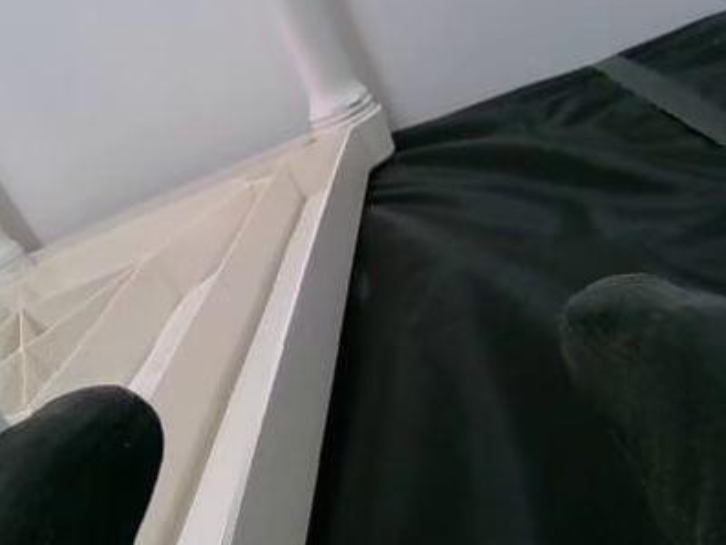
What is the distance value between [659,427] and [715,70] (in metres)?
0.43

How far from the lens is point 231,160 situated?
590mm

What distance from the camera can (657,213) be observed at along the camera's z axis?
0.33 meters

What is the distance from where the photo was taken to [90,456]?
0.254ft

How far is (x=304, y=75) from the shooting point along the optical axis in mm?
561

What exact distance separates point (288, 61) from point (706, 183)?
32.5 centimetres

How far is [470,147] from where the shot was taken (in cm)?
48.5

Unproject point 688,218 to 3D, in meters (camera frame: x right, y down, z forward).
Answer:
(0.131, -0.021, 0.315)

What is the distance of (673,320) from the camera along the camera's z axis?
0.280ft

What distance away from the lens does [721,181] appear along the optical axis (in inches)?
13.02

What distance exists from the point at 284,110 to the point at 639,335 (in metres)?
0.51

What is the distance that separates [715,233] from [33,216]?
1.790 feet

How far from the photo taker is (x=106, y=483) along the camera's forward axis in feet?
0.26

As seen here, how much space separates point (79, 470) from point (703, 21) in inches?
20.84

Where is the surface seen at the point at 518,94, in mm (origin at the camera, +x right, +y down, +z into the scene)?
(106, -123, 534)

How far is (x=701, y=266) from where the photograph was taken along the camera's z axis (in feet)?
0.93

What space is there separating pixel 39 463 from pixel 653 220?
0.982 ft

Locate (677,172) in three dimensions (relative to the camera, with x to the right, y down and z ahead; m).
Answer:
(0.142, -0.045, 0.354)
